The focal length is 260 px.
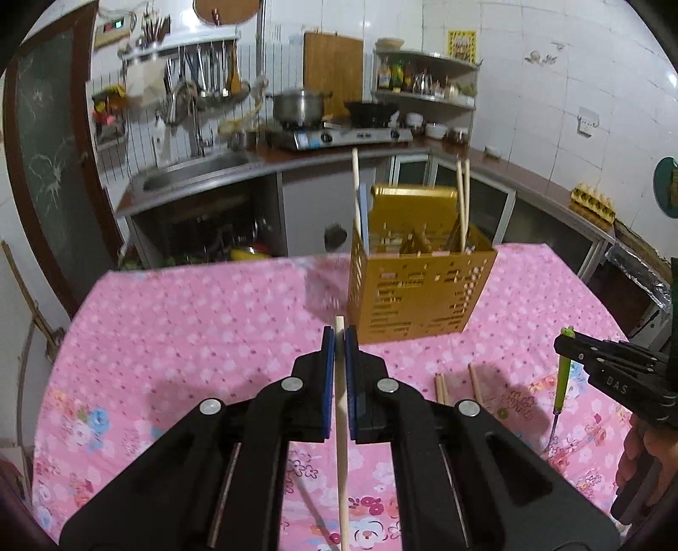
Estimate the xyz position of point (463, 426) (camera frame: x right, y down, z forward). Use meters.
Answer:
(0.032, 0.040, 0.053)

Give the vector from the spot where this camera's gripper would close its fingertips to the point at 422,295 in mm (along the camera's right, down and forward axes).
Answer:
(89, -8, 137)

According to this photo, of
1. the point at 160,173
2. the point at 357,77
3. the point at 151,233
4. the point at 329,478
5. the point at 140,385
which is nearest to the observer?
the point at 329,478

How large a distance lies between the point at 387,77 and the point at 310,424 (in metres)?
1.92

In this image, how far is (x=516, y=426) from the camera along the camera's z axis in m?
0.20

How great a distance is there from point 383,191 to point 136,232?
83.0 cm

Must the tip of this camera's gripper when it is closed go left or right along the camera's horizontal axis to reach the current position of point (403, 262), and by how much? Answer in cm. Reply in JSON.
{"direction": "right", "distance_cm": 5.9}

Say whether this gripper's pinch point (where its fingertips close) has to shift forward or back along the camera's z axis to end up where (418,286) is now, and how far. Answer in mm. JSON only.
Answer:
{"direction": "forward", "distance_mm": 128}

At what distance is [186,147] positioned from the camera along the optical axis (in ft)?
3.53

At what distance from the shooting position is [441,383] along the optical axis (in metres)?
0.26

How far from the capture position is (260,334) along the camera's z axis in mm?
310

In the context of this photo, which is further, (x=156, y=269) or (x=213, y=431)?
(x=156, y=269)

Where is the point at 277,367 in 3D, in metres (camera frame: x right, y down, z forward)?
(-0.069, 0.109, 0.274)

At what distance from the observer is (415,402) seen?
6.4 cm

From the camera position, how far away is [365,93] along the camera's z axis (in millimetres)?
1486

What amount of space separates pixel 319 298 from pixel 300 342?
0.08 metres

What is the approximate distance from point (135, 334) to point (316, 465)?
0.990 ft

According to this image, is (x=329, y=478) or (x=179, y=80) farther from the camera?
(x=179, y=80)

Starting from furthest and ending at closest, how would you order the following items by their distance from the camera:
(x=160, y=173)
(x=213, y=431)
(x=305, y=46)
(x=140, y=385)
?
(x=305, y=46), (x=160, y=173), (x=140, y=385), (x=213, y=431)

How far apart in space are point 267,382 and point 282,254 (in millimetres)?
945

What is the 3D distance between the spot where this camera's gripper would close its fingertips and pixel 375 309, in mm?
147

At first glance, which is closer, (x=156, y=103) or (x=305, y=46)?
(x=156, y=103)

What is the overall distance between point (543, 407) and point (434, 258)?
24.2 cm

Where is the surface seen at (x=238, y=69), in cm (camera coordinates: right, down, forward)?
(-51.4, -103.3, 97.8)

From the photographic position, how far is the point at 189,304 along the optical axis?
1.123 feet

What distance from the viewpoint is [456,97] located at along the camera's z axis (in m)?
1.35

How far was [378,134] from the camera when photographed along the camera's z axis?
1.15m
